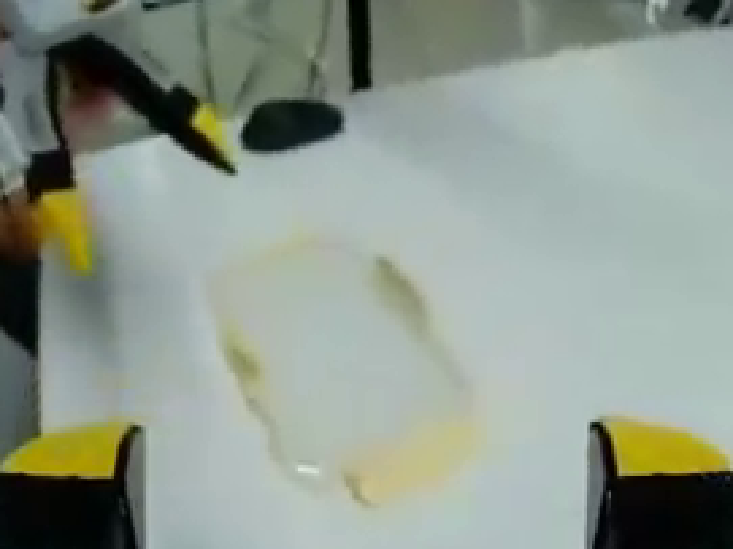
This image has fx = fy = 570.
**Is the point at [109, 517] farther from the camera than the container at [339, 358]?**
nope

